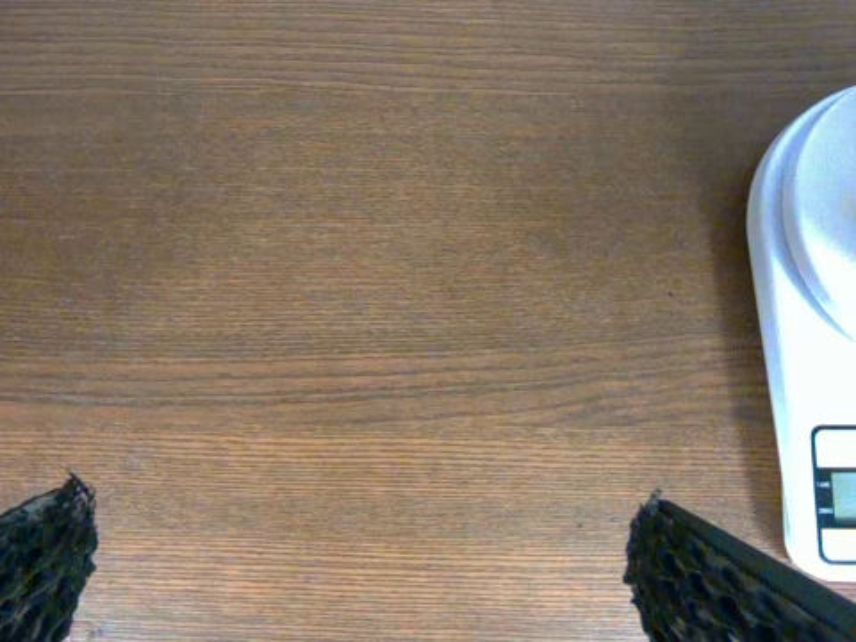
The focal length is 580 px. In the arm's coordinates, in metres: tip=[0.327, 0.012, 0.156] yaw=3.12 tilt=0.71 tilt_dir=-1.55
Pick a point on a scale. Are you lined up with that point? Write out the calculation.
Scale: pixel (847, 323)
Going straight down, the gripper lands at: (381, 491)
Offset right in the image ≈ 0.195 m
Offset up in the image ≈ 0.070 m
Image right, in the arm's axes = (cos(yaw), sin(yaw)) = (cos(3.12), sin(3.12)) = (-1.000, 0.022)
Image up, in the arm's axes = (-sin(yaw), cos(yaw)) = (-0.022, -1.000)
Move = offset right · image right + offset up · image up = 0.195 · (-1.000, 0.022) + 0.070 · (-0.022, -1.000) = (-0.197, -0.066) m
Target = tip + move = (0.327, 0.012) + (-0.197, -0.066) = (0.130, -0.054) m
Length of the move = √((-0.197)² + (-0.066)²) = 0.208 m
Lined up (within 0.02 m)? 0.208 ≥ 0.02, so no
